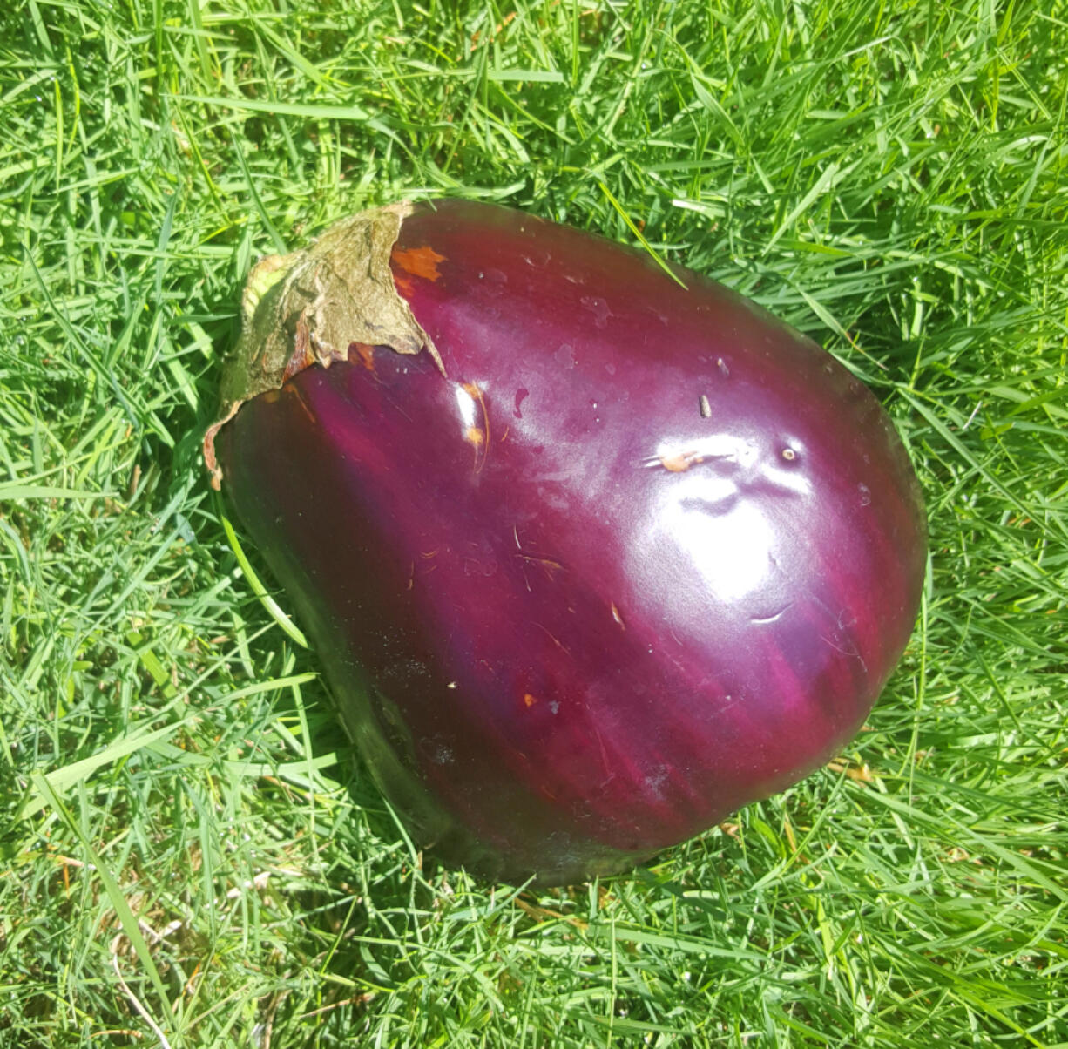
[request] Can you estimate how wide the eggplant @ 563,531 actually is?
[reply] 12.9 centimeters
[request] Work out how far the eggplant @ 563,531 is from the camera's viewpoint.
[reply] 29.9 centimeters
